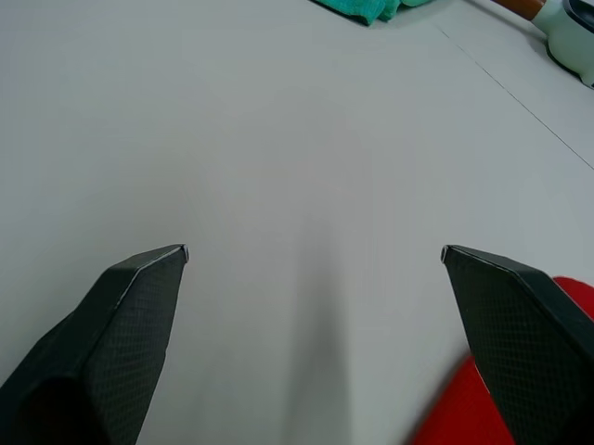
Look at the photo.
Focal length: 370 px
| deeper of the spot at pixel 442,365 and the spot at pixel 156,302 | The spot at pixel 442,365. |
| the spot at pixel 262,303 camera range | 0.127 m. |
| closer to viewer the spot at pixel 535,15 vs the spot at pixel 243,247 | The spot at pixel 243,247. |
